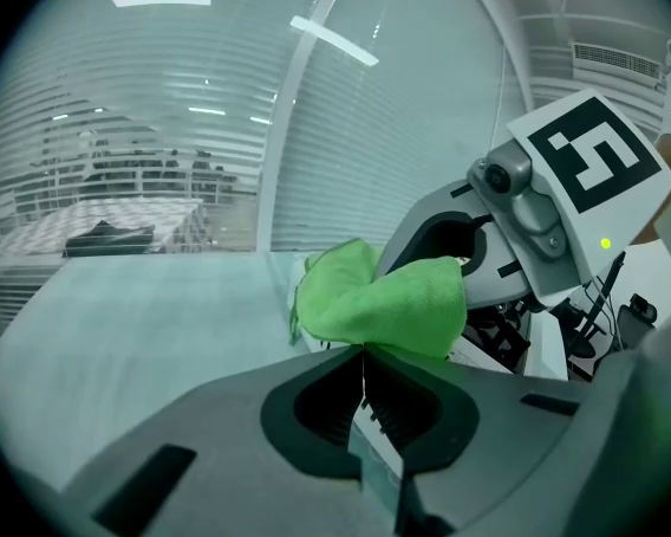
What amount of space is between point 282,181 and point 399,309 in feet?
1.331

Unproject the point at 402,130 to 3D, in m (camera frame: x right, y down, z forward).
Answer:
(0.199, -0.429, 0.439)

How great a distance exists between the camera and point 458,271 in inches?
3.66

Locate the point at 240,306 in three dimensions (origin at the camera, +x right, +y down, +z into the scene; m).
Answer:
(-0.133, 0.054, 0.236)

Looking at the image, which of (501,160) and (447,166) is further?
(447,166)

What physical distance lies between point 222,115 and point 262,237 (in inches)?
10.64

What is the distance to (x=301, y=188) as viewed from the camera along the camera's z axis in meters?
0.416

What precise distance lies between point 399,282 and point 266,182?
0.356m

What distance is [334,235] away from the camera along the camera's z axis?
524 millimetres

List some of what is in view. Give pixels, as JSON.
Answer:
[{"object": "small green lamp", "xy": [605, 243]}]

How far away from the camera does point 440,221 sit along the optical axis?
4.31 inches

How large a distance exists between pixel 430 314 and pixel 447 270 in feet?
0.094

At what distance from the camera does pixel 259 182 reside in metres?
0.344

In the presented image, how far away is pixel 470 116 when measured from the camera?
0.517 metres

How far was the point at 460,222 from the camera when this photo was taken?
0.329ft

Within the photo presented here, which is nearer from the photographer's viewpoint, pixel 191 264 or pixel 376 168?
pixel 191 264

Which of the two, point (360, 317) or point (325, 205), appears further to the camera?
point (325, 205)

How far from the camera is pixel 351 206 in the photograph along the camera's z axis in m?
0.500
